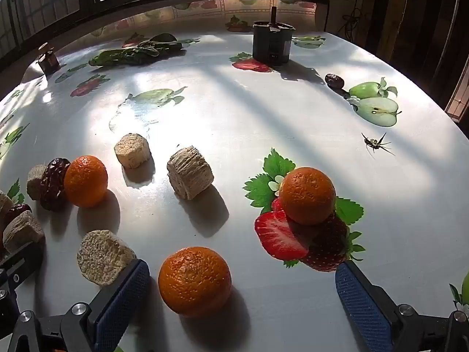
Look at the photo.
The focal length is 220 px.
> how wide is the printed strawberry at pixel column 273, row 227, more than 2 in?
no
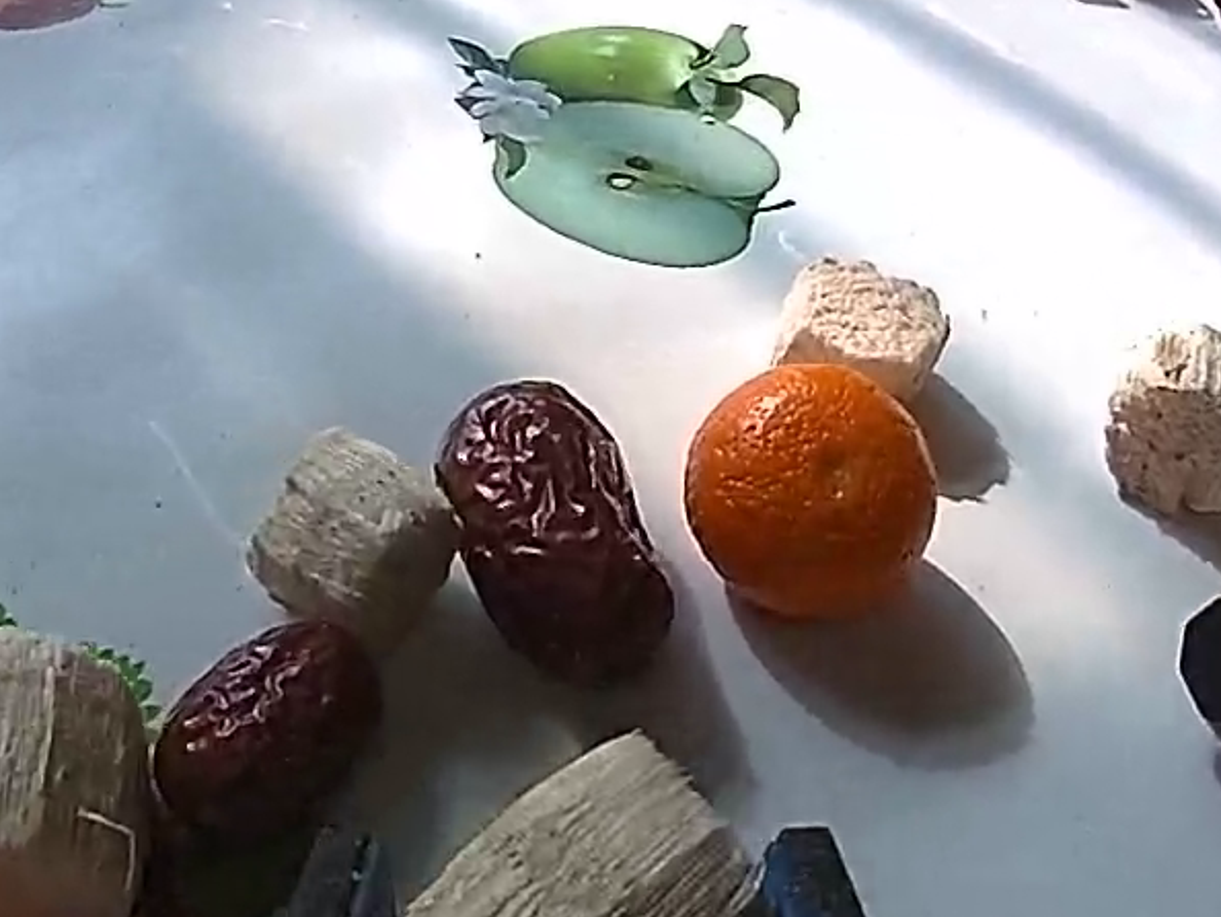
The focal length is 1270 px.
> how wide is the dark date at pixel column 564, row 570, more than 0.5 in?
yes
